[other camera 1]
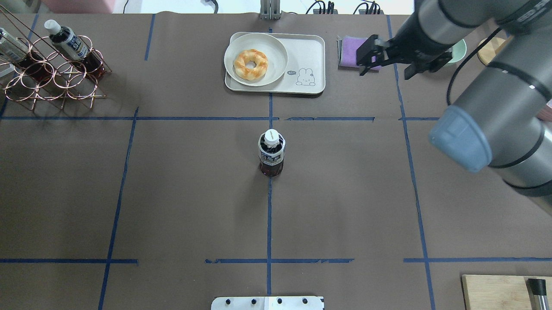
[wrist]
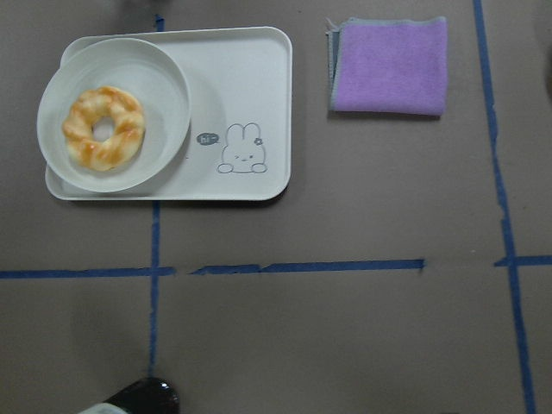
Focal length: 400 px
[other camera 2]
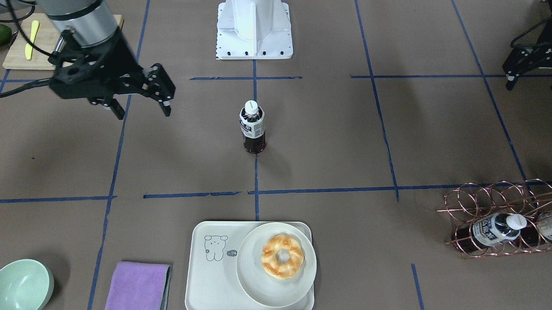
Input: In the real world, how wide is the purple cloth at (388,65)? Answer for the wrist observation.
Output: Roughly 13.4 cm
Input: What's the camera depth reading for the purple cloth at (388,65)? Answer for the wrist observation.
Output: Roughly 46.3 cm
